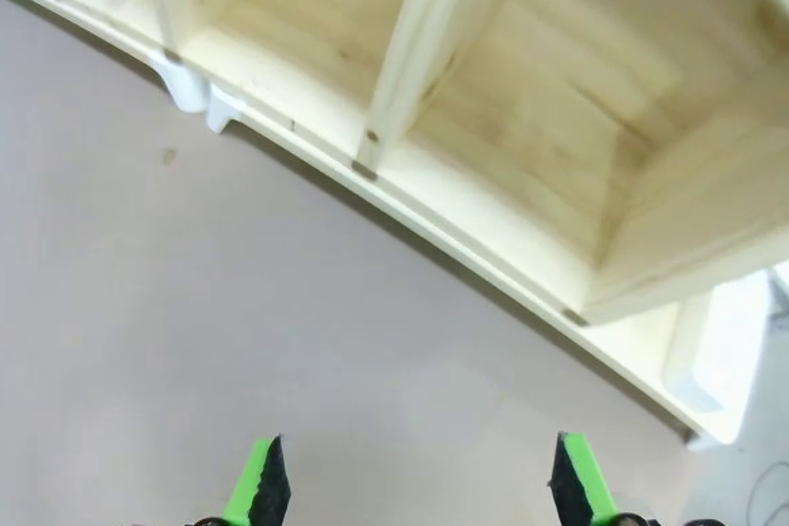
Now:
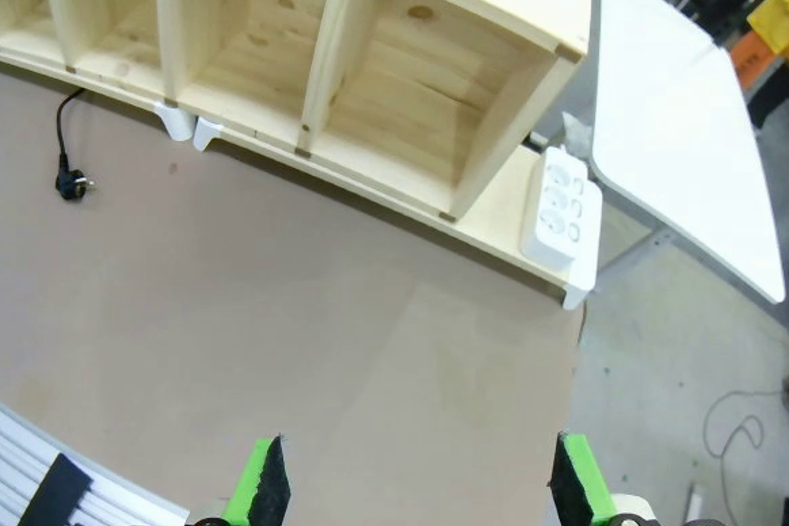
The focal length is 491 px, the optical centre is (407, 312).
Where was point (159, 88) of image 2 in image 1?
[156, 33]
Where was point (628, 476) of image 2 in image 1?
out of view
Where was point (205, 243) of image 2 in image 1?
[193, 289]
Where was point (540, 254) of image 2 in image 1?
[688, 394]
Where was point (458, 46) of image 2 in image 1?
[645, 43]
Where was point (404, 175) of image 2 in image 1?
[524, 238]
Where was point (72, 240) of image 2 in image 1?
[16, 251]
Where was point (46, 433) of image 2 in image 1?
out of view
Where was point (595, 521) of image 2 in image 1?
on the gripper
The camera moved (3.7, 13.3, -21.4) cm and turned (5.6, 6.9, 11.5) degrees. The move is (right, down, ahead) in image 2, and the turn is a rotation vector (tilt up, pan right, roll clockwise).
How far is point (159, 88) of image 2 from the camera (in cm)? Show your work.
Same point in image 1: (156, 33)
Lens distortion: too large to triangulate
Estimated depth ≈ 51.8 cm
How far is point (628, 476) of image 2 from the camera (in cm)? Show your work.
Same point in image 1: out of view, so can't triangulate
Estimated depth ≈ 164.9 cm
